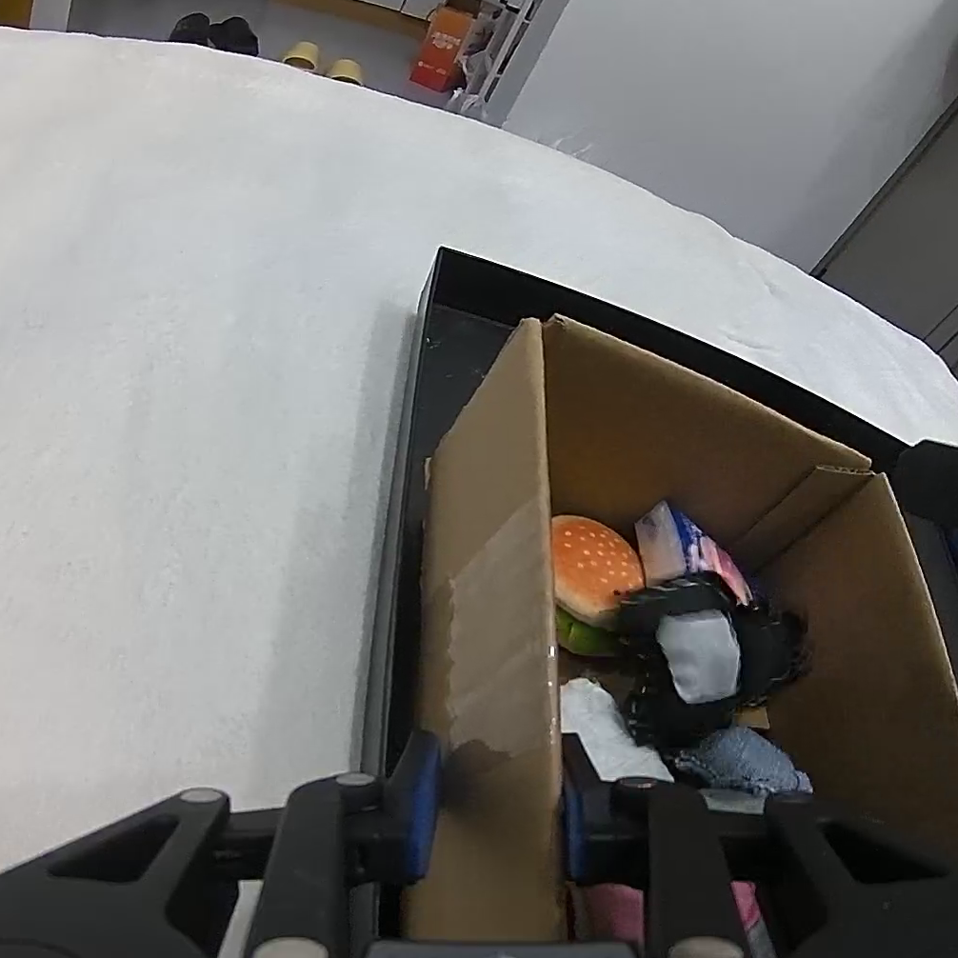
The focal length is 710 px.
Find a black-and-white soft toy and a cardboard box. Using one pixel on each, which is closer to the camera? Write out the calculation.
Black-and-white soft toy: at (698, 660), depth ≈ 18.9 cm
Cardboard box: at (869, 670), depth ≈ 21.4 cm
Comparison: 18.9 < 21.4
Closer to the camera: black-and-white soft toy
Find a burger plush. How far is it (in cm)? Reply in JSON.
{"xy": [597, 564], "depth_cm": 22.2}
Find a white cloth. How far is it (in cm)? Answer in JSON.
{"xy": [602, 727], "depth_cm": 19.6}
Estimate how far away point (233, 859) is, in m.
0.09
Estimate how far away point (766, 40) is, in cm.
105.5
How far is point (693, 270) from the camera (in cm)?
51.2
